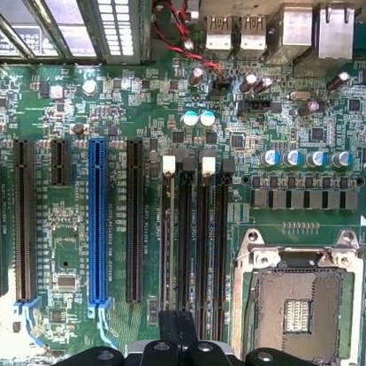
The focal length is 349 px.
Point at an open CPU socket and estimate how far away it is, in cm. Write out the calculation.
Position in the image: (300, 309)
Edges: (233, 298), (361, 304)
Apparent size = sqrt((361 - 233)^2 + (304 - 298)^2) = 128 px
Real size ≈ 7.6 cm
Depth = focal length * real size / apparent size = 349 * 7.6 / 128 = 20.7 cm
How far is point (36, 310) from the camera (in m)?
0.203
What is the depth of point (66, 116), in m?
0.195
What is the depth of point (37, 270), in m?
0.202
